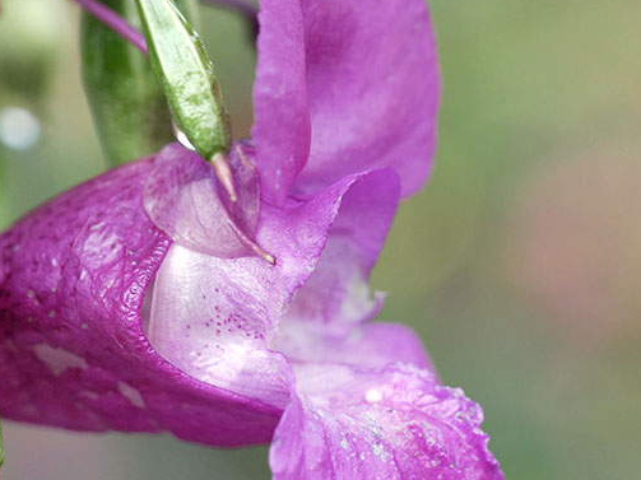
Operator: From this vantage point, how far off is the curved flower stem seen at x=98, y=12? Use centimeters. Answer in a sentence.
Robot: The depth is 10.9 centimeters.
